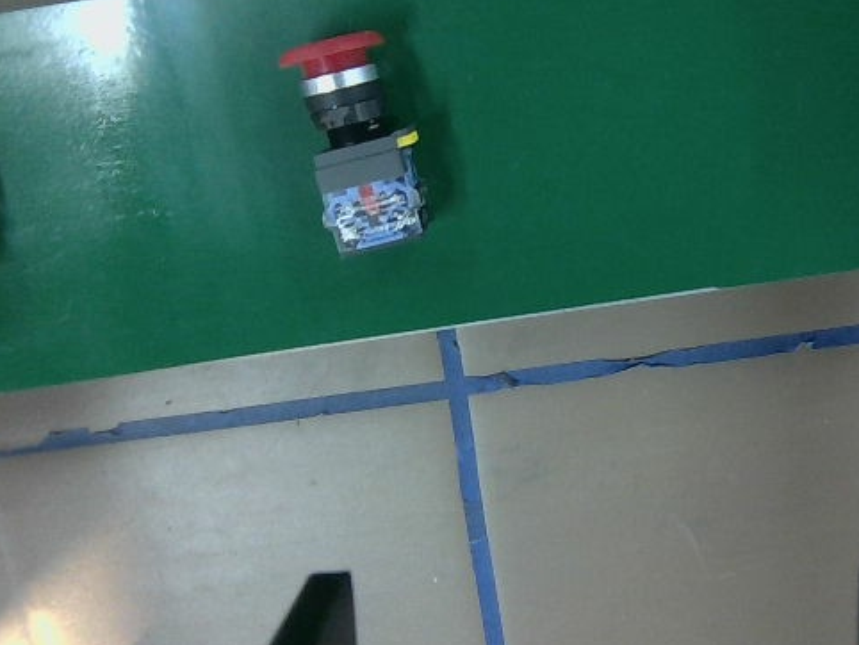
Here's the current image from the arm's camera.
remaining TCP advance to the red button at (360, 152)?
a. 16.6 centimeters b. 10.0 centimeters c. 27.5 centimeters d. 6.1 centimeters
a.
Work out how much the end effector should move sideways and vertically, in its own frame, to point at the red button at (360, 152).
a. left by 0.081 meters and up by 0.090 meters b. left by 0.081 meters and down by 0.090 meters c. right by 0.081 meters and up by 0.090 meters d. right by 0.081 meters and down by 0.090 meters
a.
